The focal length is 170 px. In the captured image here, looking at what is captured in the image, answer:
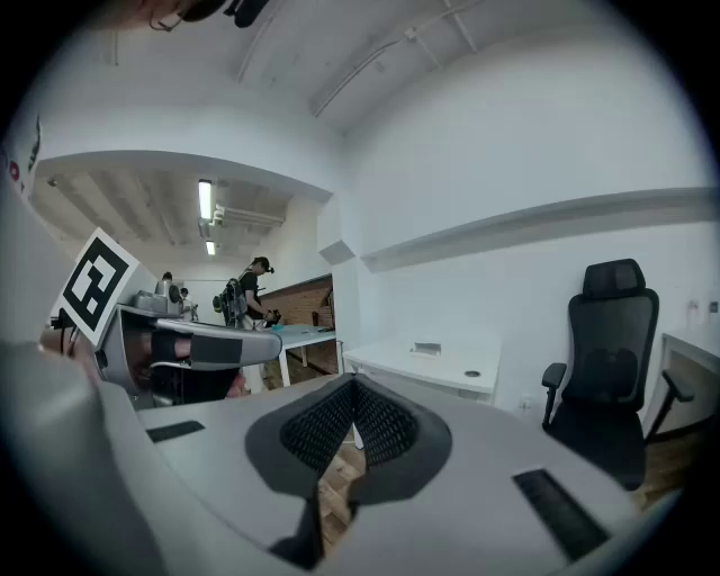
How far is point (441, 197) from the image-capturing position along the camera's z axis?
962mm

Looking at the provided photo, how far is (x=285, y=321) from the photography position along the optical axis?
3.30 metres

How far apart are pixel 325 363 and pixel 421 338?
62.15 inches

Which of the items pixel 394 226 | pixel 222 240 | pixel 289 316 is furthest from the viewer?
pixel 222 240

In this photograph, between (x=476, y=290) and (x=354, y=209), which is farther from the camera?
(x=354, y=209)

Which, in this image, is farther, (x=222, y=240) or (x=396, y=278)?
(x=222, y=240)

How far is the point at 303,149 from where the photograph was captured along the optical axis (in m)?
1.33

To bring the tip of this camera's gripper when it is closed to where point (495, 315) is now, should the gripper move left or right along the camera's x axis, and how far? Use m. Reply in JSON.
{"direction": "right", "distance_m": 0.844}

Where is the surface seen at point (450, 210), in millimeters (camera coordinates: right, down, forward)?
(562, -480, 929)

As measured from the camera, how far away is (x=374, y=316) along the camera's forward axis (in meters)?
1.55

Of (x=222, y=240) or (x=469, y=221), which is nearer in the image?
(x=469, y=221)

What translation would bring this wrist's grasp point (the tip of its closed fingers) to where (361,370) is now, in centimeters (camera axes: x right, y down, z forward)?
(1.8, 43.6, 84.2)

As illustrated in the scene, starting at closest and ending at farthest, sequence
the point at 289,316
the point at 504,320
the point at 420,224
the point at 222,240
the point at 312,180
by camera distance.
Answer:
1. the point at 504,320
2. the point at 420,224
3. the point at 312,180
4. the point at 289,316
5. the point at 222,240

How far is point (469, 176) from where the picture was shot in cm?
82.0

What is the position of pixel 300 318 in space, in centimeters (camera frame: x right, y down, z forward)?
(-99.3, 52.0, 275.8)

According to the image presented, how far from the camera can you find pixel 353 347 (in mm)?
1533

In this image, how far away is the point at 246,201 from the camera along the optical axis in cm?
274.8

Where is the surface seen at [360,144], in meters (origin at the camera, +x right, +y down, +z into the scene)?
(0.008, -1.508, 1.472)

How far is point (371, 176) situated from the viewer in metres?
1.38

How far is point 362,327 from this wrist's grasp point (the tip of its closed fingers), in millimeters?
1396

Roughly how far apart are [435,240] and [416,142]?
0.80 metres

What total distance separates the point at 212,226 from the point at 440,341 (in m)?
4.60

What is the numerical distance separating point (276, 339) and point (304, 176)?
5.421ft

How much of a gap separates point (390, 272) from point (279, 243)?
272.8cm

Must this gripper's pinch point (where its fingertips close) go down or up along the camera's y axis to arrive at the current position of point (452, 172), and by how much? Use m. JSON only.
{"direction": "up", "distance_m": 0.798}

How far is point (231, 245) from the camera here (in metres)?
4.14

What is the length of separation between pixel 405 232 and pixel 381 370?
92.4 cm
